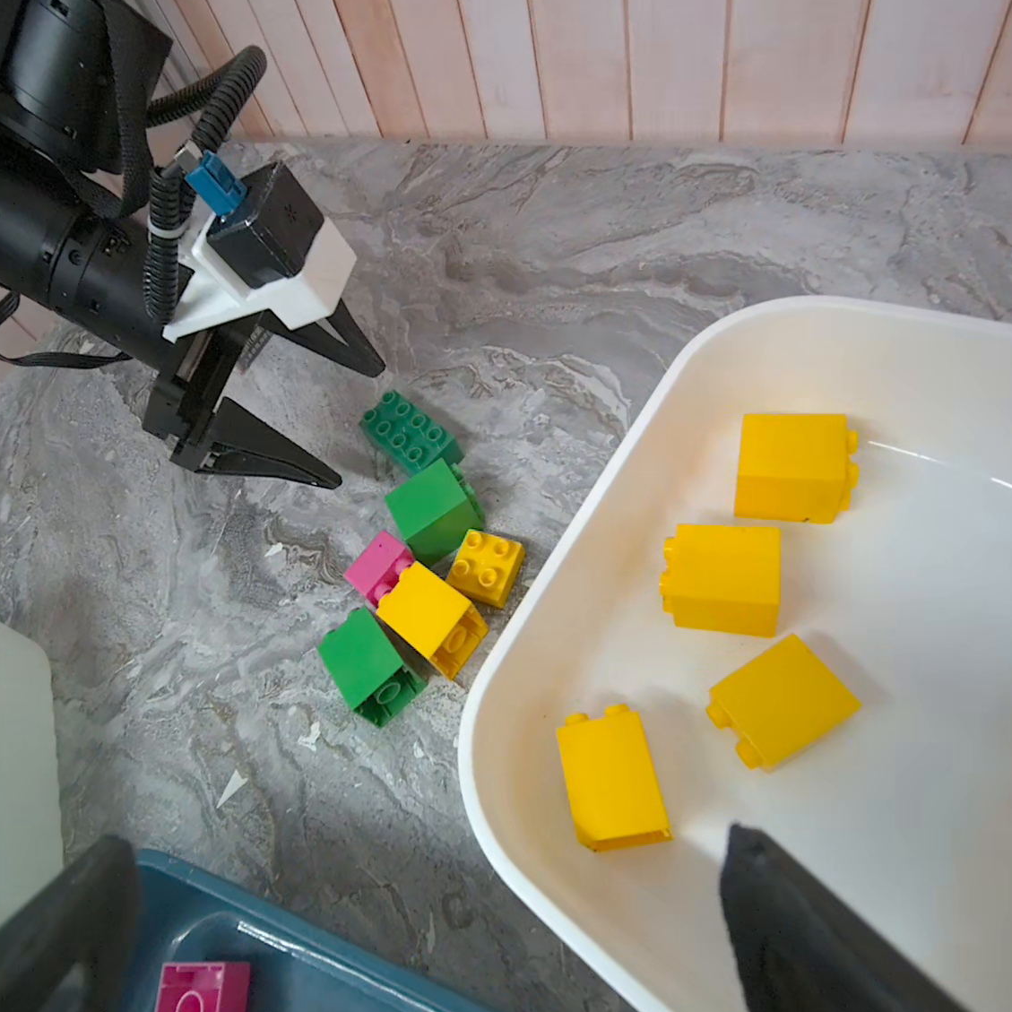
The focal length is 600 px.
[request] After flipping this image so left swaps with right, is the yellow brick at pixel column 719, row 584 on the right or left?
[reply] left
[request] A sideways reach starts at the yellow brick at pixel column 719, row 584 and ends at the pink lego at pixel column 205, row 991. Which image direction is that, left or right?
[reply] left
[request] To make the yellow lego at pixel column 618, row 808's bounding box enclose the pink lego at pixel column 205, row 991 as well, do you extend it on the right or left side?
[reply] left
